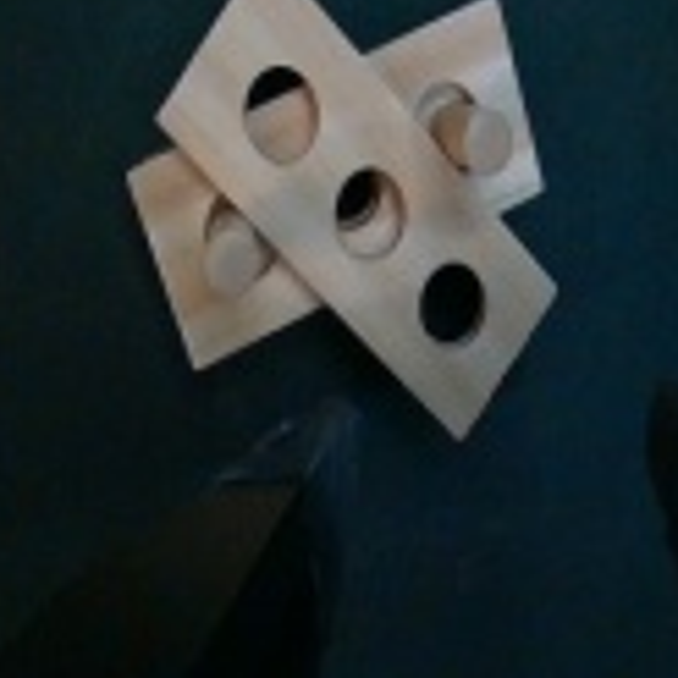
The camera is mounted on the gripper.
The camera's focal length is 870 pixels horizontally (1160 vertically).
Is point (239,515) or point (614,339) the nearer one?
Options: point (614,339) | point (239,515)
point (239,515)
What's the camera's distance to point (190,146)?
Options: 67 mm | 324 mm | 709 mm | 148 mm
148 mm
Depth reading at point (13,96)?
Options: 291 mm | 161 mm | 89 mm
161 mm
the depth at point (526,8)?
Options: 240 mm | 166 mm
166 mm
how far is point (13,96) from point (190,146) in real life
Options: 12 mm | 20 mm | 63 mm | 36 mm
36 mm
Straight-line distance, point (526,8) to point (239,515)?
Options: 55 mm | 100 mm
100 mm
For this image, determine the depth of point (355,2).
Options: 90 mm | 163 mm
163 mm
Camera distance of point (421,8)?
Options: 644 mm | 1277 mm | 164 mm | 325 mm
164 mm
